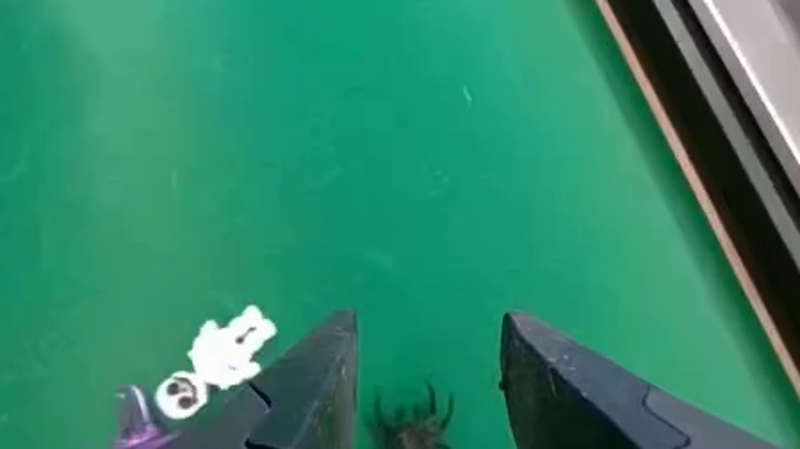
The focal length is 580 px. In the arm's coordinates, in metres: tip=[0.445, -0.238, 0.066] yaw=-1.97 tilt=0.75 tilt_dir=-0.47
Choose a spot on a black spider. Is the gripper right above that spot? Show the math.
Black spider: at (419, 437)
Going straight down, the gripper lands at: (409, 392)
Error right in the picture ≈ 0.003 m
Error up in the picture ≈ -0.012 m
Picture right, in the arm's axes = (cos(yaw), sin(yaw)) = (cos(-1.97), sin(-1.97)) = (-0.389, -0.921)
Picture up, in the arm's axes = (-sin(yaw), cos(yaw)) = (0.921, -0.389)
Move = error right × picture right + error up × picture up = 0.003 × (-0.389, -0.921) + (-0.012) × (0.921, -0.389) = (-0.012, 0.002) m
Target = tip + move = (0.445, -0.238) + (-0.012, 0.002) = (0.433, -0.236) m
Length of the move = √((-0.012)² + 0.002²) = 0.012 m
Lined up (within 0.02 m)? 0.012 < 0.02, so yes
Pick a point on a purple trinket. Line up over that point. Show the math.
Purple trinket: at (136, 439)
Going straight down, the gripper lands at: (409, 392)
Error right in the picture ≈ -0.075 m
Error up in the picture ≈ -0.013 m
Picture right, in the arm's axes = (cos(yaw), sin(yaw)) = (cos(-1.97), sin(-1.97)) = (-0.389, -0.921)
Picture up, in the arm's axes = (-sin(yaw), cos(yaw)) = (0.921, -0.389)
Move = error right × picture right + error up × picture up = -0.075 × (-0.389, -0.921) + (-0.013) × (0.921, -0.389) = (0.017, 0.074) m
Target = tip + move = (0.445, -0.238) + (0.017, 0.074) = (0.462, -0.164) m
Length of the move = √(0.017² + 0.074²) = 0.076 m
Lined up already (within 0.02 m)? 0.076 ≥ 0.02, so no
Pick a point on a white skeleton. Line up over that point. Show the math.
White skeleton: at (230, 351)
Going straight down, the gripper lands at: (409, 392)
Error right in the picture ≈ -0.051 m
Error up in the picture ≈ 0.010 m
Picture right, in the arm's axes = (cos(yaw), sin(yaw)) = (cos(-1.97), sin(-1.97)) = (-0.389, -0.921)
Picture up, in the arm's axes = (-sin(yaw), cos(yaw)) = (0.921, -0.389)
Move = error right × picture right + error up × picture up = -0.051 × (-0.389, -0.921) + 0.010 × (0.921, -0.389) = (0.029, 0.043) m
Target = tip + move = (0.445, -0.238) + (0.029, 0.043) = (0.474, -0.195) m
Length of the move = √(0.029² + 0.043²) = 0.052 m
Lined up already (within 0.02 m)? 0.052 ≥ 0.02, so no
